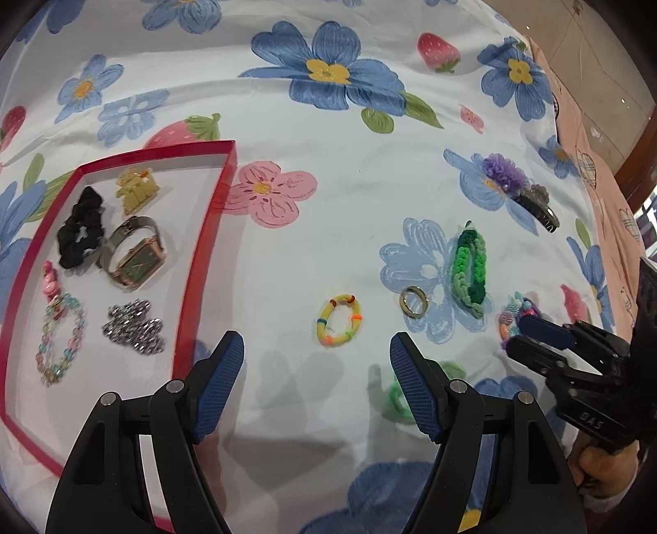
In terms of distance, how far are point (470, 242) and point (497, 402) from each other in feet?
0.572

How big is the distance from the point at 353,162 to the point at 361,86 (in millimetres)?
210

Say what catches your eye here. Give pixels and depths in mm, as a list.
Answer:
- red tray (193, 263): 132 mm

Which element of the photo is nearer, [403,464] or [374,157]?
[403,464]

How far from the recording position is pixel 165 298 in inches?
5.81

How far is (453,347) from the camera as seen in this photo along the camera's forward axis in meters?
0.159

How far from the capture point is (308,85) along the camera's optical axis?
284mm

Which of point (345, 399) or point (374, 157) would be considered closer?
point (345, 399)

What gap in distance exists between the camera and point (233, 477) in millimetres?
98

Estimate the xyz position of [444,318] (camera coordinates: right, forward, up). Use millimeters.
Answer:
(96, 171, -36)

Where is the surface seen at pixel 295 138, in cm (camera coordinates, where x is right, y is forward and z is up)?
(-2.2, 23.8, 13.8)

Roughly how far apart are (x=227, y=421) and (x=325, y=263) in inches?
4.74

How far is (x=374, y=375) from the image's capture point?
14.1cm

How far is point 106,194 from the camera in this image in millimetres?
185

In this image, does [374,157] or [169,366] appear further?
[374,157]

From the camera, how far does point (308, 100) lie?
10.93 inches

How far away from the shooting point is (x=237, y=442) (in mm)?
110

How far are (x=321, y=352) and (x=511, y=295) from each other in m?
0.189
